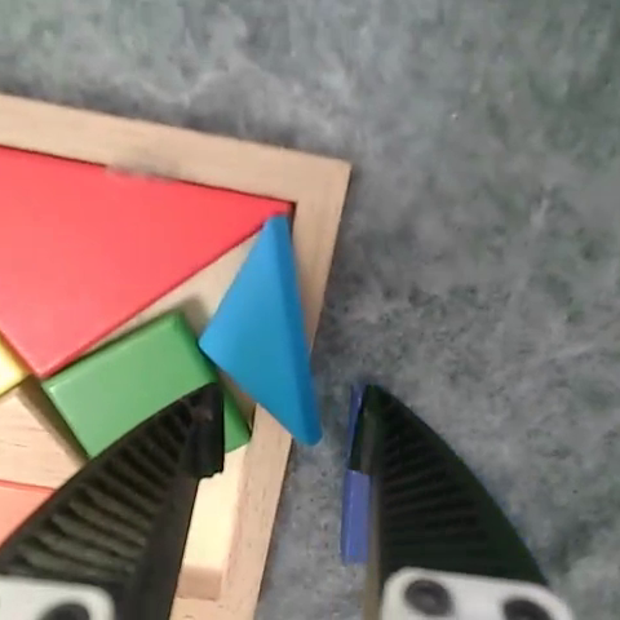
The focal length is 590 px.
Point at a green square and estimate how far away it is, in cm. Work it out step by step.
Position in the image: (125, 375)
Endpoints: (65, 421), (195, 339)
Size in pixels = sqrt((195 - 65)**2 + (421 - 339)**2) = 154 px
True size ~ 3.6 cm
Depth = focal length * true size / size in pixels = 590 * 3.6 / 154 = 13.8 cm
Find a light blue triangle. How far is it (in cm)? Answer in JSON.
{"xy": [265, 331], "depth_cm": 11.9}
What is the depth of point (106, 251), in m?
0.12
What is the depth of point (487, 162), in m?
0.13
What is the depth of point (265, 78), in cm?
12.6
